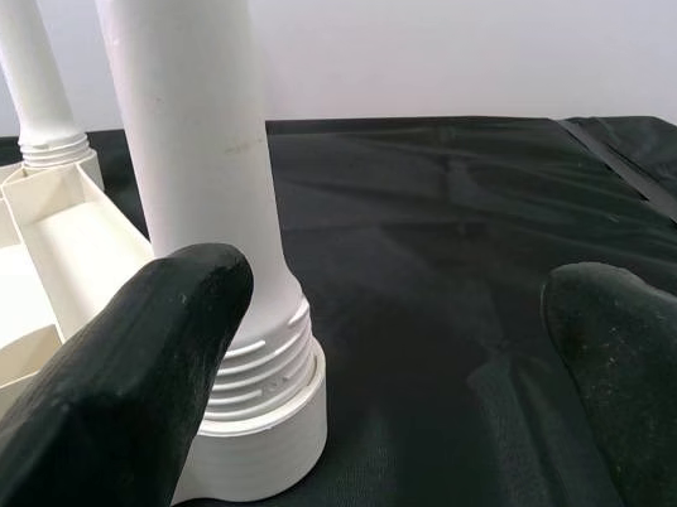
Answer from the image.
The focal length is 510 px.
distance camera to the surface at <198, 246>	9.4 cm
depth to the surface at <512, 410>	21.3 cm
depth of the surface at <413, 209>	40.7 cm
